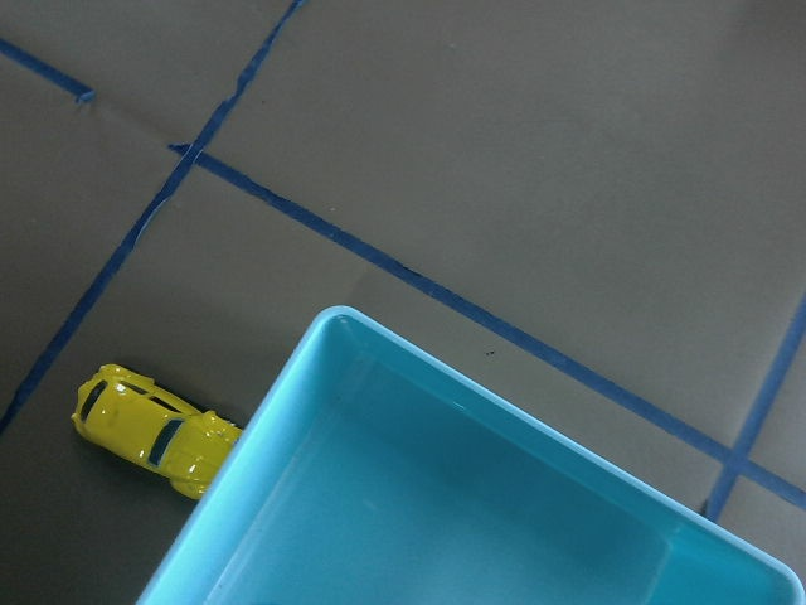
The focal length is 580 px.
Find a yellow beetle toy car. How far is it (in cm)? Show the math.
Position in the image: (127, 415)
Edges: (131, 461), (169, 393)
Apparent size = sqrt((169 - 131)**2 + (461 - 393)**2) = 78 px
True size ~ 4.3 cm
Distance from the camera = focal length * true size / apparent size = 580 * 4.3 / 78 = 32.0 cm
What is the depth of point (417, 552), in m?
0.350
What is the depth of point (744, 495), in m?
0.353
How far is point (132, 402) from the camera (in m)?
0.333
